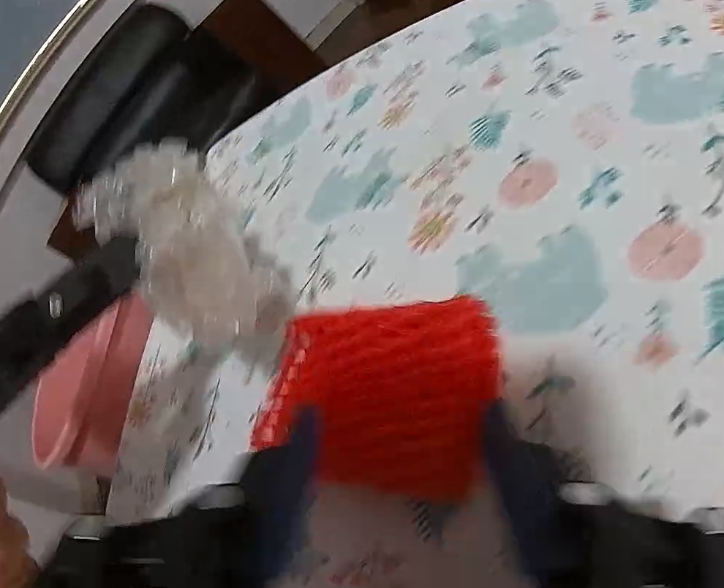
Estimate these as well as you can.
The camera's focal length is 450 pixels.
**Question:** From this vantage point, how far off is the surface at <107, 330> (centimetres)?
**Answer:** 31.3 cm.

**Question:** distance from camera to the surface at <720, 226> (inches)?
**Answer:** 4.1 in.

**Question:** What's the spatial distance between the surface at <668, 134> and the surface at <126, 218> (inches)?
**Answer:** 8.0 in.

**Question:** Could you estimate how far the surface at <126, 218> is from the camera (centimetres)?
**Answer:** 15.3 cm.

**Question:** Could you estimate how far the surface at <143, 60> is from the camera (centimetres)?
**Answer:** 137.0 cm.

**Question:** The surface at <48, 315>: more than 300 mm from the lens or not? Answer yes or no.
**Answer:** No.

